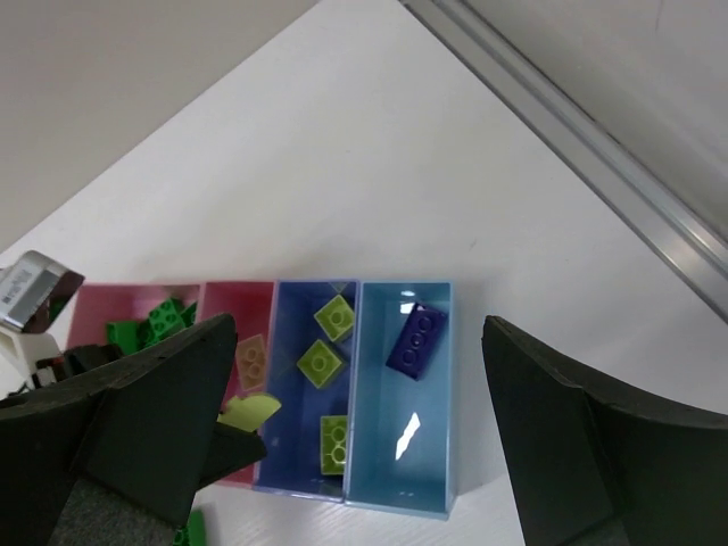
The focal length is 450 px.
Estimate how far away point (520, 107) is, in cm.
45.7
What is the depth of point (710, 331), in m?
0.347
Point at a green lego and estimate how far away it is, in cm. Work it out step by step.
Location: (332, 423)
Edges: (333, 415), (333, 474)
Apparent span = 474 − 415 = 59 px
Actual span ≈ 4.8 cm
Depth = focal length × actual span / apparent span = 450 × 4.8 / 59 = 36.6 cm
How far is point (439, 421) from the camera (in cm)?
38.0
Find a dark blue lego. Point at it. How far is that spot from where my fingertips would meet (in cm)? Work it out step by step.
Where the fingertips would meet: at (356, 327), depth ≈ 14.9 cm
Dark blue lego: at (415, 344), depth ≈ 38.8 cm
Forward = object depth − fingertip depth = 38.8 − 14.9 = 23.9 cm
Right of the fingertips ≈ 4.2 cm
Down from the fingertips ≈ 4.5 cm
Distance = √(forward² + right² + down²) = √(23.9² + 4.2² + 4.5²) = 24.7 cm
